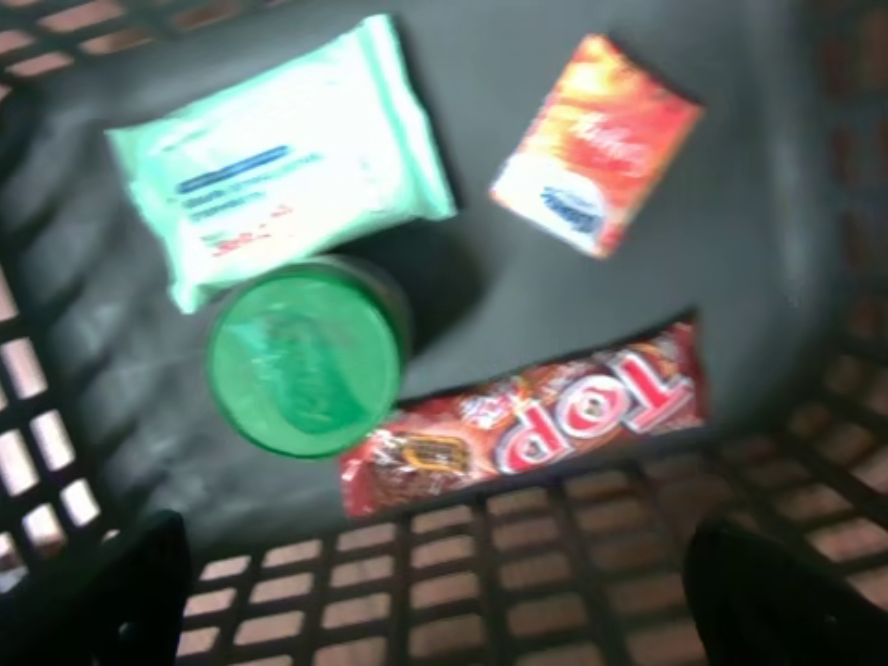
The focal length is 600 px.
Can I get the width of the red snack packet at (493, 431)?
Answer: 1.7 inches
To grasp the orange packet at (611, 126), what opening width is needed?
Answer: 2.3 inches
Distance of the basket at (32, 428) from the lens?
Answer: 10.5 inches
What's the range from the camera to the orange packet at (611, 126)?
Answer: 10.0 inches
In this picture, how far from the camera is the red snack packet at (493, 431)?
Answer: 10.8 inches
